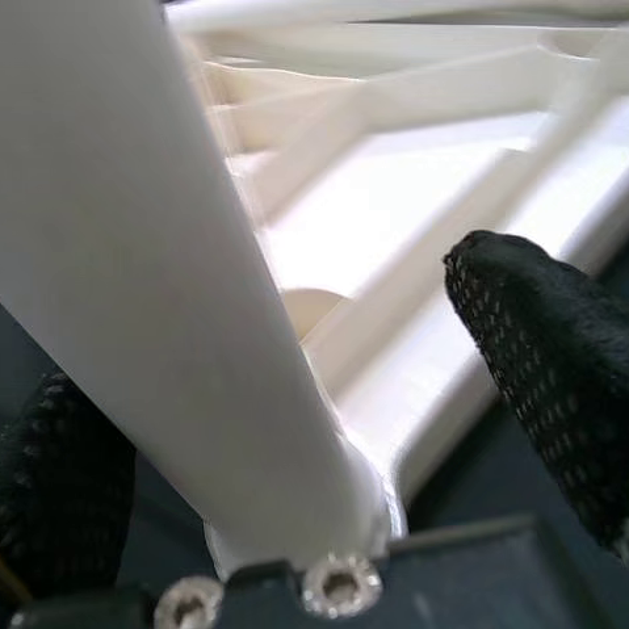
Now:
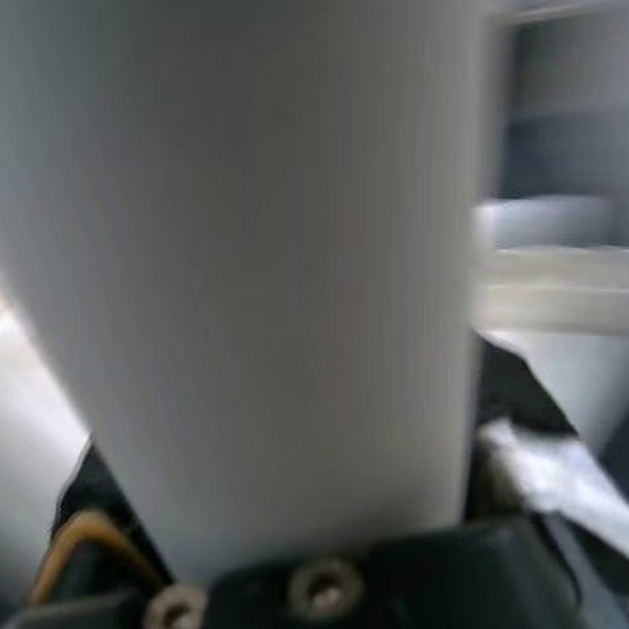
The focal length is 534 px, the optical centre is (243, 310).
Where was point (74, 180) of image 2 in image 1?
out of view
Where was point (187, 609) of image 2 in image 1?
on the gripper
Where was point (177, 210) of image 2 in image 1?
out of view
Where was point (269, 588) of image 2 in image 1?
on the gripper
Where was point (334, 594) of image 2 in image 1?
on the gripper
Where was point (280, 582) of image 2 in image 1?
on the gripper
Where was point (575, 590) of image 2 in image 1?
on the gripper
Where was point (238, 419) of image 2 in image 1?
out of view
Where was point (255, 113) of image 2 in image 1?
out of view
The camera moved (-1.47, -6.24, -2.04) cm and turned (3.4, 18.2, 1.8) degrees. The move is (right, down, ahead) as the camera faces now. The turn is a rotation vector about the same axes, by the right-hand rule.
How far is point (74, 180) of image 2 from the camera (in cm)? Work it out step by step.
Same point in image 1: out of view, so can't triangulate
Depth ≈ 4.9 cm
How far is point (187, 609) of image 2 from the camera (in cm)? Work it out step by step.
Same point in image 1: it moves with the camera, so can't triangulate
Depth ≈ 6.0 cm
